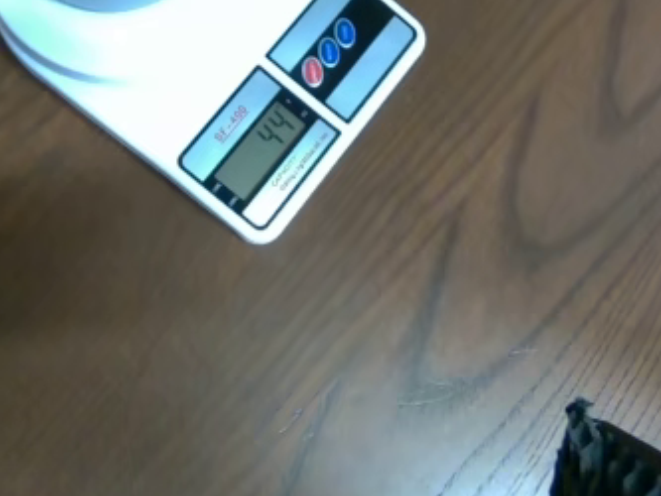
distance from camera to the spot at (205, 223)?
A: 19 inches B: 13 inches
B
distance from camera to the spot at (624, 451)? (Unit: inches) No need to be exact.
4 inches
distance from camera to the spot at (610, 377)?
A: 14 inches B: 24 inches
A
distance from camera to the spot at (656, 110)?
A: 15 inches B: 27 inches
A
distance from camera to the spot at (80, 268)?
A: 20 inches B: 12 inches
B
distance from camera to the spot at (378, 288)?
A: 8 inches B: 13 inches C: 4 inches D: 24 inches
B
